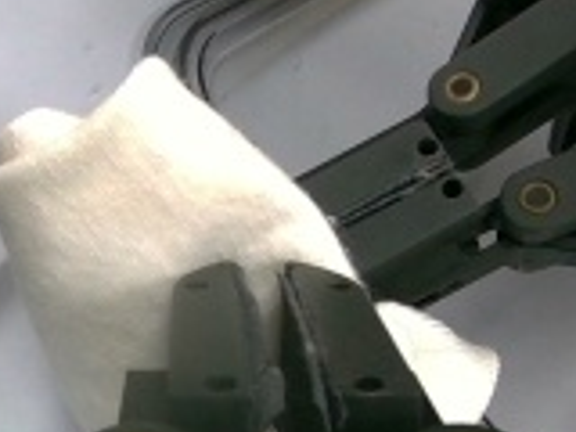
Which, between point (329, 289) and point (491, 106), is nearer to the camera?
point (329, 289)

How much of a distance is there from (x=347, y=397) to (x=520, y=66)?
70 millimetres

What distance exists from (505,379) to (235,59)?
0.094 m

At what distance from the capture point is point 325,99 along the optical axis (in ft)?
0.629

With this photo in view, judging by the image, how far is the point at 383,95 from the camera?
203 millimetres

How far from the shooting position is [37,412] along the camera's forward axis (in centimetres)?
12.3

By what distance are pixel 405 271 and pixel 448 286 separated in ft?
0.034

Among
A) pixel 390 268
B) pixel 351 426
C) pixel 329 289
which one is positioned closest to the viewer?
pixel 351 426

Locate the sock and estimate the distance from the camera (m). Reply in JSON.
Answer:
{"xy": [181, 246], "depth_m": 0.090}

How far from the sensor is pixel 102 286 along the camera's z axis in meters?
0.089

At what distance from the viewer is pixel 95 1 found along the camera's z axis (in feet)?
0.564

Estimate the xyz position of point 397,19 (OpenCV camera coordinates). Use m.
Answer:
(0.029, -0.053, 0.221)

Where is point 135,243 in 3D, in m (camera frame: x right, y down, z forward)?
(-0.018, 0.003, 0.088)

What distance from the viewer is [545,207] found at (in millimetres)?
117

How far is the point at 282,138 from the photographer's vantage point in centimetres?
17.9

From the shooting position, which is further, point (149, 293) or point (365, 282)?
point (365, 282)

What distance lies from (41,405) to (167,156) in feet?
0.197

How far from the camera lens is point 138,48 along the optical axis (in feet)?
0.563
